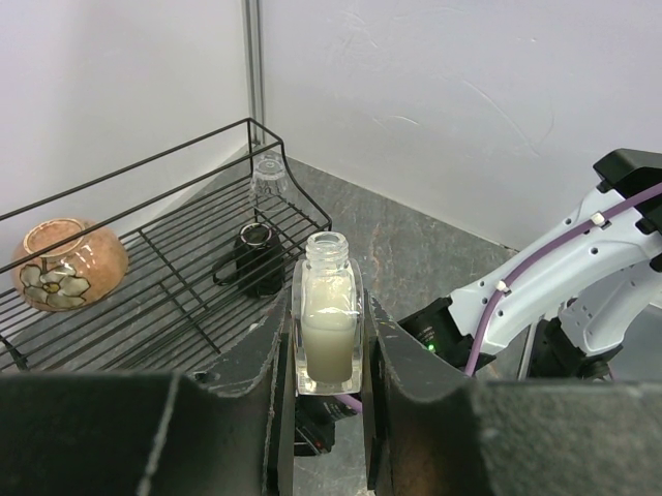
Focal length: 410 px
The scene depth at the spot at <80, 90> is 0.58 meters.
Of the spot at <152, 247> and the spot at <372, 136>, nearest the camera position is the spot at <152, 247>.
Along the camera's viewing axis, the spot at <549, 131> is 0.71 meters out.
The Euclidean distance from the spot at <492, 181> to the spot at <272, 111> measures 0.53 meters.
In this photo, of the spot at <272, 111> and the spot at <632, 374>, the one closer to the camera is the spot at <632, 374>.
